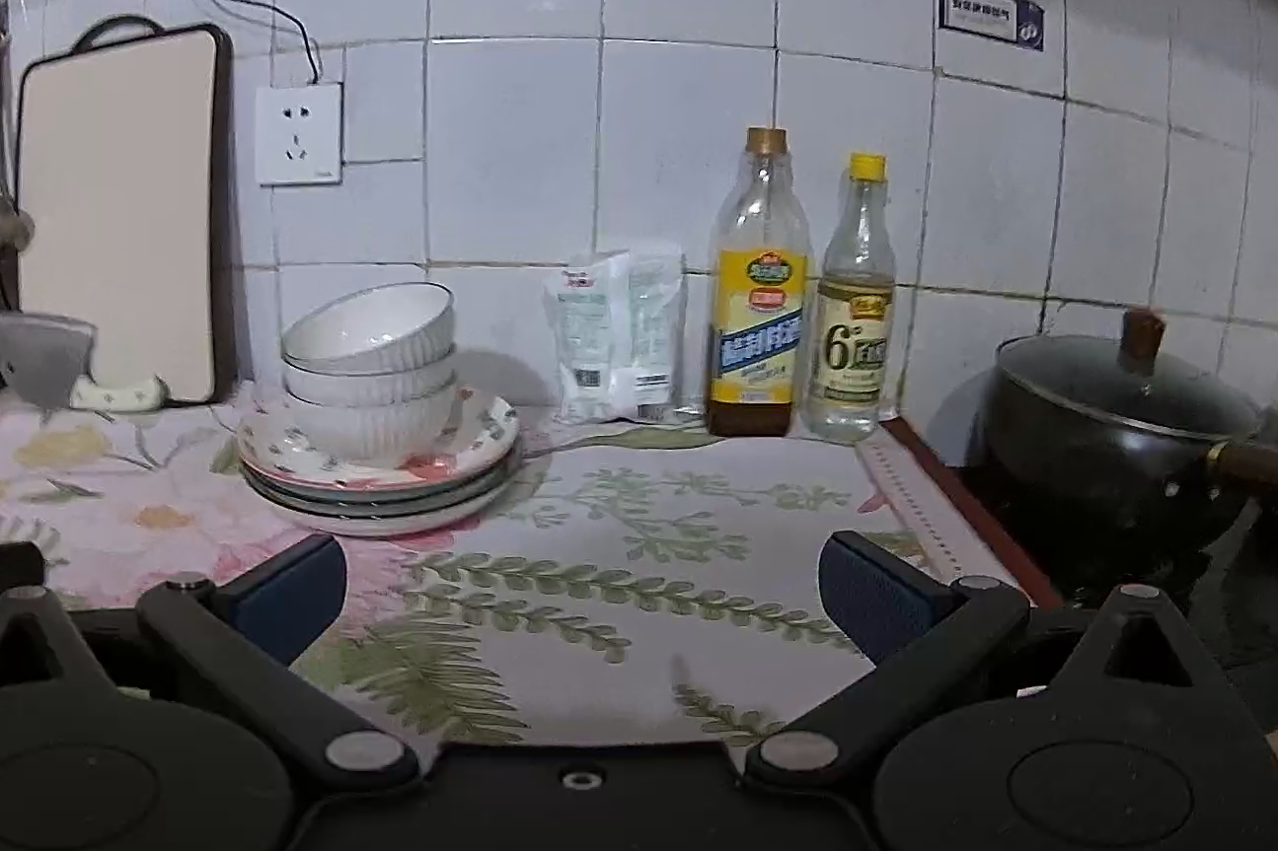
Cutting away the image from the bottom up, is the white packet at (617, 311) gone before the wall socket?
yes
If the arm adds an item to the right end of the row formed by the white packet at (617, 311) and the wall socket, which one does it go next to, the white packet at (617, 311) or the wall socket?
the white packet
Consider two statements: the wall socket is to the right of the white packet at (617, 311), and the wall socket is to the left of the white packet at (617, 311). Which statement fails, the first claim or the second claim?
the first claim
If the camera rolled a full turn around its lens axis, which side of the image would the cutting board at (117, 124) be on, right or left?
left
